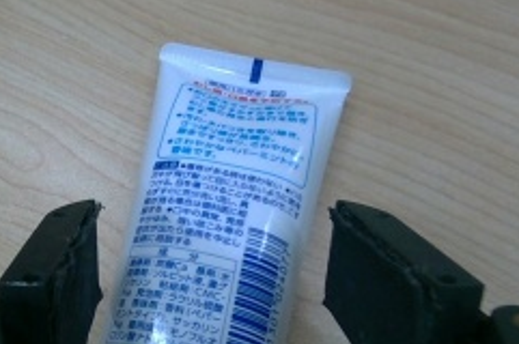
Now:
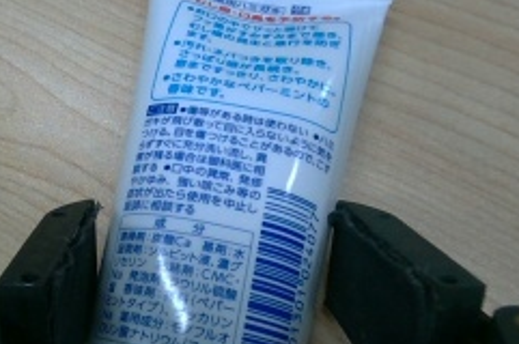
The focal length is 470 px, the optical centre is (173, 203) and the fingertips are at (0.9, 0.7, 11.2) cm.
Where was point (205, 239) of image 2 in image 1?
[198, 265]
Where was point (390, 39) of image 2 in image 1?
[350, 119]
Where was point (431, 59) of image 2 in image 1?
[383, 135]
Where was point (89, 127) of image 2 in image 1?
[103, 181]
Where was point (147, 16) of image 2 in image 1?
[155, 94]
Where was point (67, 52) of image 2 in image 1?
[88, 120]
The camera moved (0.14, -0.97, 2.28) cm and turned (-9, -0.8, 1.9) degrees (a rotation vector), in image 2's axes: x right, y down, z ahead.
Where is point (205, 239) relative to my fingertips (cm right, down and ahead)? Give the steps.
Match in image 1: (198, 265)
Lens distortion: small
Corrected for the turn = (198, 265) rotated by (9, 0.8, -1.9) degrees = (205, 190)
Shift in y = 190 - 239 = -49 px
Pixels from centre = 190 - 203 = -13 px
Depth = (focal length * move down - pixels from centre * move ahead) / shift = (470 * (-0.97) - (-13) * 2.28) / (-49) = (-455.9 - (-29.64)) / (-49) = -426.26 / (-49) = 8.7 cm
Right of the camera = (x - centre x) * depth / focal length = (205 - 173) * 8.7 / 470 = 0.6 cm
Down from the camera = (y - centre y) * depth / focal length = (239 - 203) * 8.7 / 470 = 0.7 cm
From the fingertips = (right, down, depth) - fingertips = (0.6, 0.7, 8.7) - (0.9, 0.7, 11.2) = (-0.3, 0.0, -2.5) cm
Between the fingers? yes
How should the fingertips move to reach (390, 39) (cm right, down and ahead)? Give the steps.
Match in image 1: (350, 119)
Lens distortion: small
Corrected for the turn = (350, 119) rotated by (9, 0.8, -1.9) degrees = (361, 33)
Shift in x = 361 - 390 = -29 px
Pixels from centre = 361 - 173 = 188 px
Depth = (focal length * move right - pixels from centre * move ahead) / shift = (470 * 0.14 - 188 * 2.28) / (-29) = (65.8 - 428.64) / (-29) = -362.84 / (-29) = 12.5 cm
Right of the camera = (x - centre x) * depth / focal length = (390 - 173) * 12.5 / 470 = 5.8 cm
Down from the camera = (y - centre y) * depth / focal length = (39 - 203) * 12.5 / 470 = -4.4 cm
From the fingertips = (right, down, depth) - fingertips = (5.8, -4.4, 12.5) - (0.9, 0.7, 11.2) = (4.9, -5.1, 1.3) cm
Between the fingers? no
